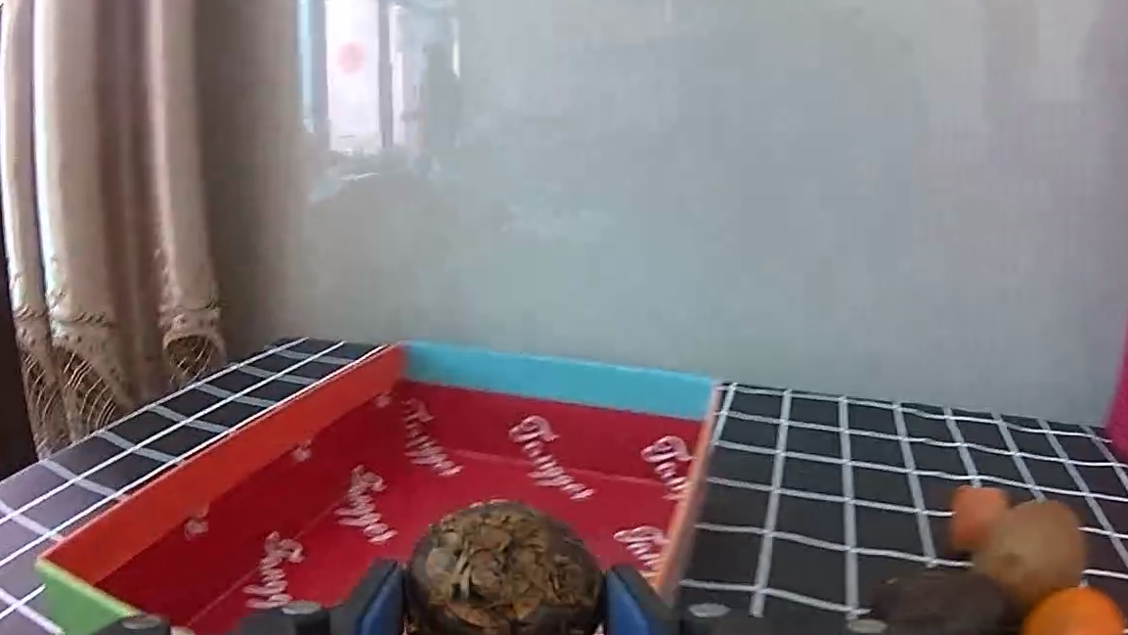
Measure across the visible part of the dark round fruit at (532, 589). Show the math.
True span ≈ 3.3 cm
Edges: (406, 589), (602, 589)
Span in the image = 602 − 406 = 196 px
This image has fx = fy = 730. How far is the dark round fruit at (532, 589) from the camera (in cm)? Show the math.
Depth = focal length × true span ÷ span in the image = 730 × 3.3 ÷ 196 = 12.3 cm
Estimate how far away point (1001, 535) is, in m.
0.220
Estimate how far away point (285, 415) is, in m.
0.299
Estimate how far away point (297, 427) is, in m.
0.307
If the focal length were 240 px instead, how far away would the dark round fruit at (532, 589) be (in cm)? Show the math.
Depth = focal length × true span ÷ span in the image = 240 × 3.3 ÷ 196 = 4.0 cm
